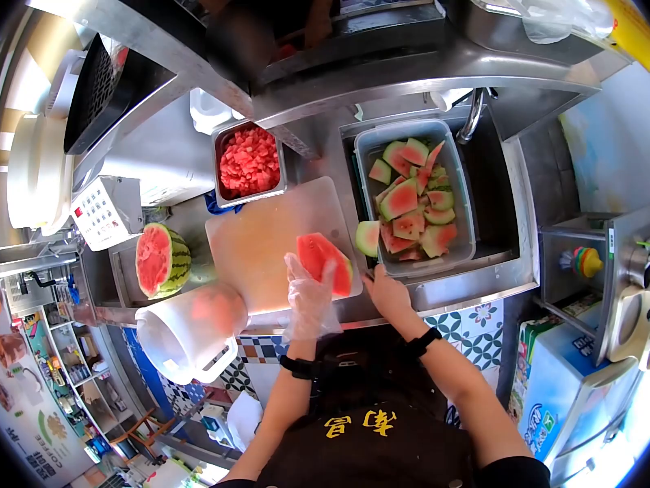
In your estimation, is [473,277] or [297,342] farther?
[473,277]

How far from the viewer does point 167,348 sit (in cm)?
49.5

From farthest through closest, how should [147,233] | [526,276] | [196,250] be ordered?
[196,250] → [147,233] → [526,276]

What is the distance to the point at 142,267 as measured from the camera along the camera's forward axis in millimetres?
589

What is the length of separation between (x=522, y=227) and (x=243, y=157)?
0.664 metres

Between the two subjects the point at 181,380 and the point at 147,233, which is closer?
the point at 181,380

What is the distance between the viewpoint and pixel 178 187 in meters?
0.509

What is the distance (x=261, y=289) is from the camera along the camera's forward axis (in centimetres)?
63.7

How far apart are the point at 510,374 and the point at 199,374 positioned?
1.765m

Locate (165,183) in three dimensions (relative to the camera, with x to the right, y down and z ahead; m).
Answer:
(-0.351, -0.129, 0.455)

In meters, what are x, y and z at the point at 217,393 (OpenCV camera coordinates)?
(-1.010, 1.413, 1.882)

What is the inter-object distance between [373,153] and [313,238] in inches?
13.66

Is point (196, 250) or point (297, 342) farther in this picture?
point (196, 250)

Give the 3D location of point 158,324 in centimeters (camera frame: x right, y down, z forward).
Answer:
(-40.9, 20.2, 49.2)

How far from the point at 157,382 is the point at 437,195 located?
3.427 m

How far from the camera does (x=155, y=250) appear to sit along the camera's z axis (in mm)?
557

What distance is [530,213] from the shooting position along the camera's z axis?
1.542 feet

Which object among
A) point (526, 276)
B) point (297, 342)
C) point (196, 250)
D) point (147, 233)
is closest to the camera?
point (297, 342)

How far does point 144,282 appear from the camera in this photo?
58.6 cm

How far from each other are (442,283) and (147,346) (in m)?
0.731

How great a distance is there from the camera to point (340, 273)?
506 mm

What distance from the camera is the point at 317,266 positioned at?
513 millimetres

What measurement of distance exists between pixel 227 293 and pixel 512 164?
0.803 metres
